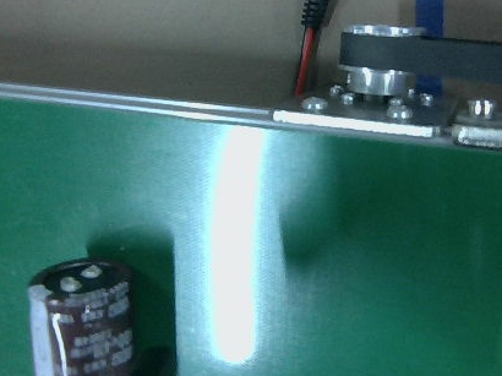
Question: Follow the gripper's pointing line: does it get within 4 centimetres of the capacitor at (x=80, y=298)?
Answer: no

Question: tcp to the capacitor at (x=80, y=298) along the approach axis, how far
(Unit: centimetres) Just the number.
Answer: 1.2

